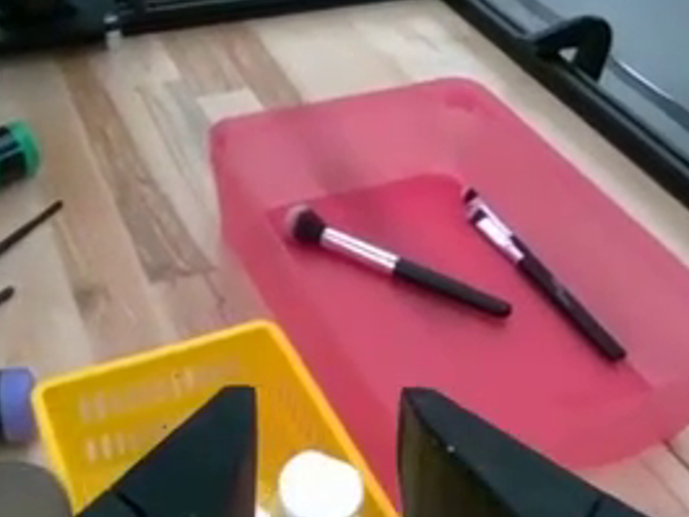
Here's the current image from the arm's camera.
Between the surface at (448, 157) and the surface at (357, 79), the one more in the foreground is the surface at (448, 157).
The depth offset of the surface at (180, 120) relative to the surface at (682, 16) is -2431 mm.
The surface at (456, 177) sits 587 mm from the camera.
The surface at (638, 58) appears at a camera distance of 2783 mm.
